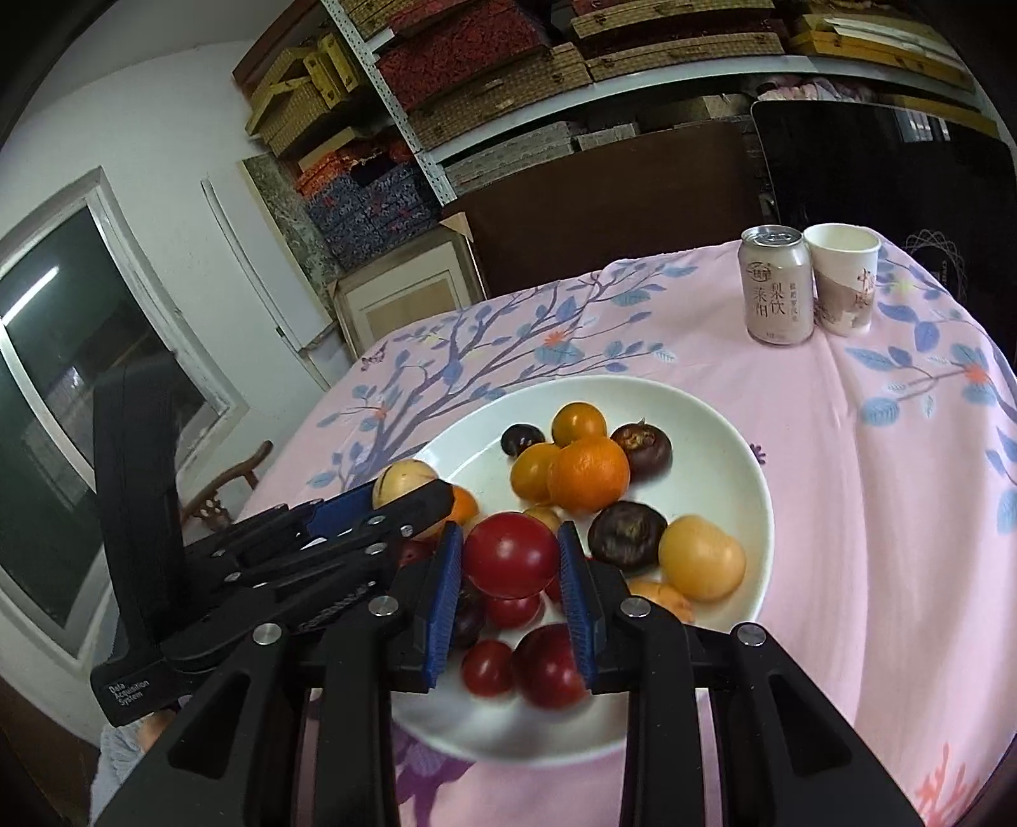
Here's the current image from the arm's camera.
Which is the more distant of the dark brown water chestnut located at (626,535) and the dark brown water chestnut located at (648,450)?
The dark brown water chestnut located at (648,450)
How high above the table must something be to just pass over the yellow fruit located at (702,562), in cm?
About 4.5 centimetres
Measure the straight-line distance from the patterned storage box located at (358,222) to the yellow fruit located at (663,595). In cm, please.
About 154.9 centimetres
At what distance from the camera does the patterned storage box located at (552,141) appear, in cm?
About 86.4 centimetres
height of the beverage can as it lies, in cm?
About 8.5 centimetres
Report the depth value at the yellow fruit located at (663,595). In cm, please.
About 15.0 centimetres
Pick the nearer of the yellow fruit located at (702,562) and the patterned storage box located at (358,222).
The yellow fruit
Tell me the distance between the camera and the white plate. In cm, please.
About 20.2 centimetres
